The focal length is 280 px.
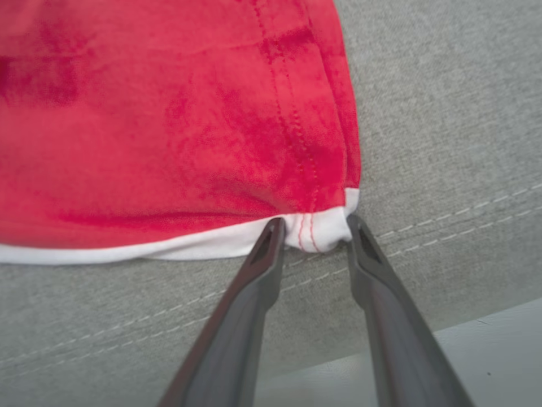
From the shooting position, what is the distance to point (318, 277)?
10.8 centimetres

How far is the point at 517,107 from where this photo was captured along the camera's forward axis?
0.091 metres

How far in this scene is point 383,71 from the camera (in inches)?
3.84

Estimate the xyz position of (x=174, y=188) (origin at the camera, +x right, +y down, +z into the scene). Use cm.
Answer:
(-3.7, -0.6, 11.4)

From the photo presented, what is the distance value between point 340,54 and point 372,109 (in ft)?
0.081

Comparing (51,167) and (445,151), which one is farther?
(51,167)

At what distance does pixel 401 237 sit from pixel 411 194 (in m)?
0.017

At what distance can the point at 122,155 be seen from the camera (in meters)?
0.117

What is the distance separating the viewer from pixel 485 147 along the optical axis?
93 mm

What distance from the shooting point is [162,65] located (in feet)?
0.374

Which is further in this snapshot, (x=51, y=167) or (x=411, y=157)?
(x=51, y=167)

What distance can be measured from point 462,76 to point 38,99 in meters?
0.170

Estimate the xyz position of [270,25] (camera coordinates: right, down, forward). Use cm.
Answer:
(0.0, -6.9, 10.7)

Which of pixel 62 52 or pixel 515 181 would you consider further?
pixel 62 52

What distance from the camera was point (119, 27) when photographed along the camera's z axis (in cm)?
11.6

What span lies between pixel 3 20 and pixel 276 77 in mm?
118

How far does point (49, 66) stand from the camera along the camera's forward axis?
0.401 feet

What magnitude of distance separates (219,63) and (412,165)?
8.4cm

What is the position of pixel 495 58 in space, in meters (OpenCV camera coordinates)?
(0.083, -0.054, 0.091)

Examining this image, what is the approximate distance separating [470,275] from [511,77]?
0.254ft

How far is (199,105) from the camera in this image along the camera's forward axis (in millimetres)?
111
